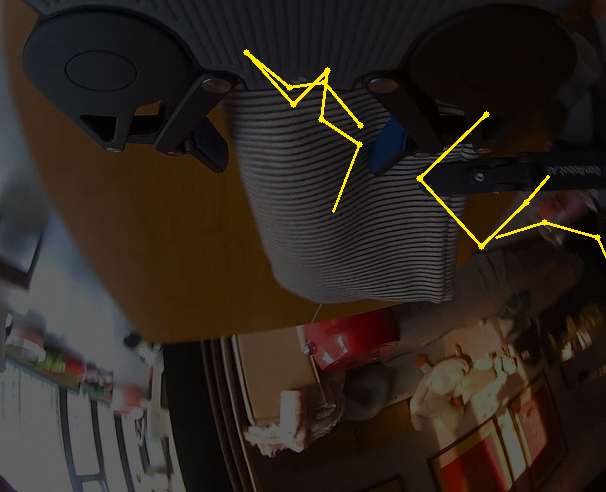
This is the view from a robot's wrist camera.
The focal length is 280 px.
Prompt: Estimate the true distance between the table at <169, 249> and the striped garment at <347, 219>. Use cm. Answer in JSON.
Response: {"result_cm": 16.5}

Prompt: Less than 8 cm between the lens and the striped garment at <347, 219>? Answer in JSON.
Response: {"result": false}

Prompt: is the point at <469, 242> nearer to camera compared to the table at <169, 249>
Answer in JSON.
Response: {"result": false}

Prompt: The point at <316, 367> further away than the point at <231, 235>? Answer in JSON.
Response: {"result": true}

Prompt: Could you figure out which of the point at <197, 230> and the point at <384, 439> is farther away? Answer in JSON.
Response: {"result": "point at <384, 439>"}

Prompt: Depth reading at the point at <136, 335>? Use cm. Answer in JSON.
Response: {"result_cm": 147.0}

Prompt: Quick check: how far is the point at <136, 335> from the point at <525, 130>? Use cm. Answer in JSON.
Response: {"result_cm": 192.8}

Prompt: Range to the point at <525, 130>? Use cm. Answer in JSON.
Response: {"result_cm": 22.3}

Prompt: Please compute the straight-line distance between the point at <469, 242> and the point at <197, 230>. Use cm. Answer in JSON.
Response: {"result_cm": 38.9}

